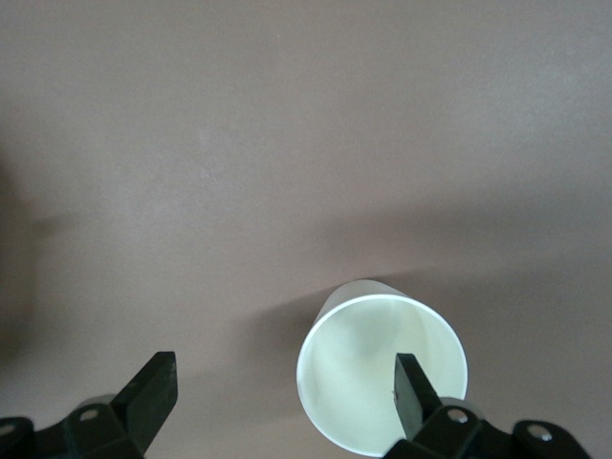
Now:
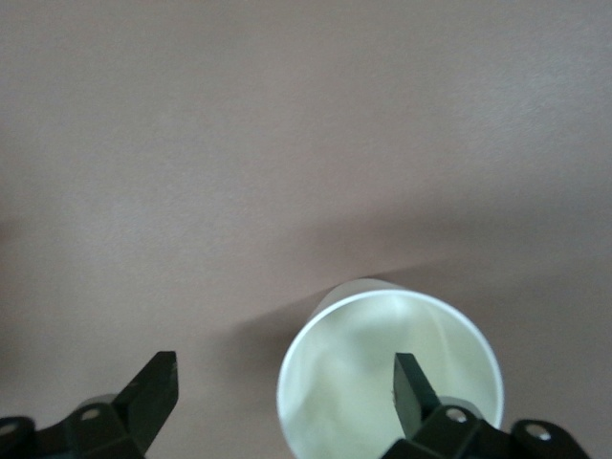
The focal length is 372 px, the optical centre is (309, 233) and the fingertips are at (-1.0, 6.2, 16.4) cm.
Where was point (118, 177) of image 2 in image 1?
[160, 182]
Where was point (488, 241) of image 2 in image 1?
[477, 243]
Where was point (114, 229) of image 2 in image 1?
[155, 227]
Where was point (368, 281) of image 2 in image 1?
[369, 283]
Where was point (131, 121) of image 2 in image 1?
[174, 135]
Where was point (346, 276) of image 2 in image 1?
[351, 276]
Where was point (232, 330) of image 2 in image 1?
[252, 316]
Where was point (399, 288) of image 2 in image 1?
[396, 292]
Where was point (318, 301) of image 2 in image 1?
[326, 298]
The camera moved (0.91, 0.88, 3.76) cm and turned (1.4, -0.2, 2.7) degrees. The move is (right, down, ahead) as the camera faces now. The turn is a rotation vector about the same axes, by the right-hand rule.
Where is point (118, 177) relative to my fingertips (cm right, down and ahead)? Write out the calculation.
In image 1: (160, 182)
Lens distortion: small
Without the rotation = (160, 182) rotated by (-1.4, 0.2, -2.7) degrees = (160, 198)
Parallax in x = 160 − 118 = 42 px
Pixels from centre = 160 − 309 = -149 px
Depth = (focal length × move right − pixels from centre × move ahead) / parallax = (372 × 0.91 − (-149) × 3.76) / 42 = (338.52 − (-560.24)) / 42 = 898.76 / 42 = 21.4 cm
Right of the camera = (x − centre x) × depth / focal length = (118 − 309) × 21.4 / 372 = -11.0 cm
Down from the camera = (y − centre y) × depth / focal length = (177 − 233) × 21.4 / 372 = -3.2 cm
From the fingertips = (right, down, depth) − fingertips = (-11.0, -3.2, 21.4) − (-1.0, 6.2, 16.4) = (-10.0, -9.4, 5.0) cm
Between the fingers? no
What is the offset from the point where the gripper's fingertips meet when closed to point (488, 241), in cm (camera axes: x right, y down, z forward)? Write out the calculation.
In image 1: (477, 243)
Lens distortion: small
Without the rotation = (477, 243) rotated by (-1.4, 0.2, -2.7) degrees = (479, 244)
Parallax in x = 479 − 488 = -9 px, too small to triangulate
Depth ≈ 20.4 cm
Right of the camera = (x − centre x) × depth / focal length = (488 − 309) × 20.4 / 372 = 9.8 cm
Down from the camera = (y − centre y) × depth / focal length = (241 − 233) × 20.4 / 372 = 0.4 cm
From the fingertips = (right, down, depth) − fingertips = (9.8, 0.4, 20.4) − (-1.0, 6.2, 16.4) = (10.8, -5.8, 4.0) cm
Between the fingers? no
